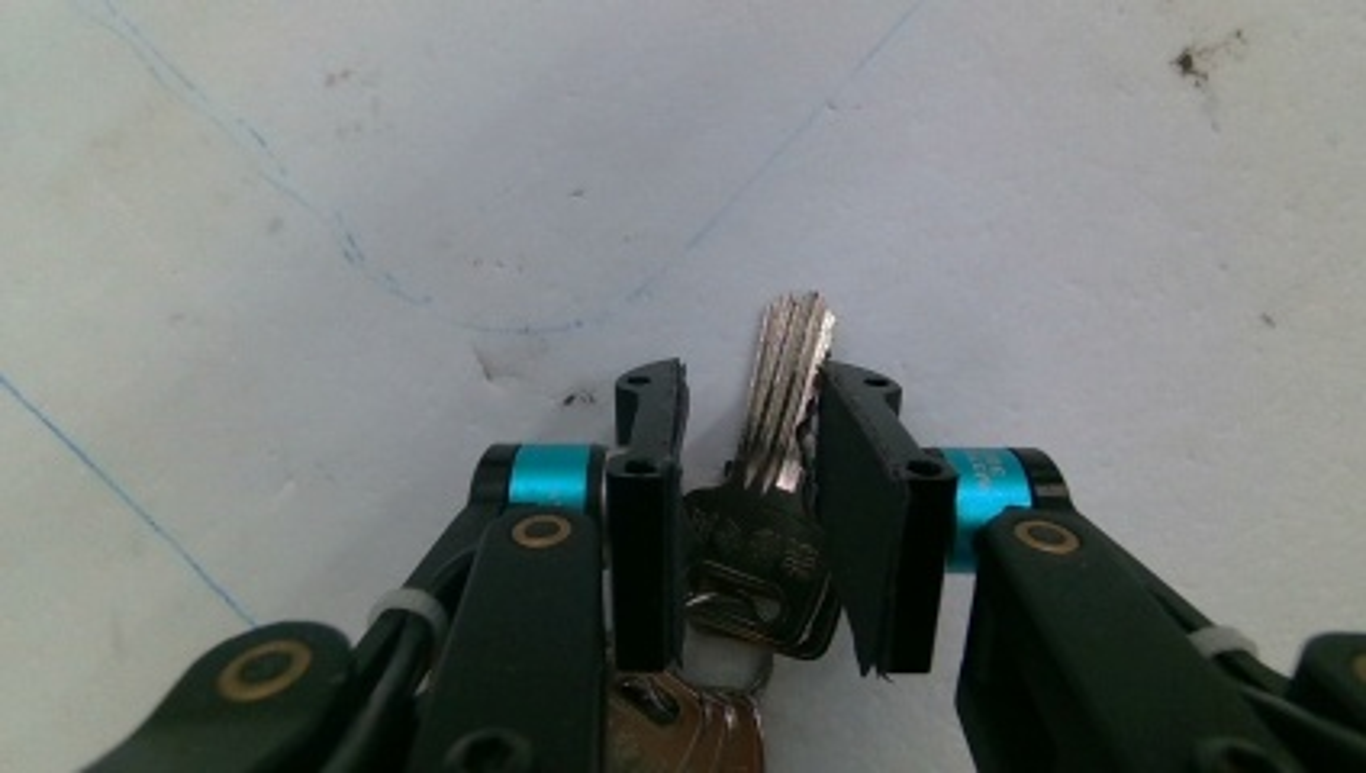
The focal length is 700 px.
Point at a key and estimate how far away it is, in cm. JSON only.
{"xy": [784, 400], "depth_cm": 11.1}
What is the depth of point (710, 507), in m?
0.101
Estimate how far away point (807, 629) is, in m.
0.106
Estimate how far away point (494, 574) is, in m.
0.063
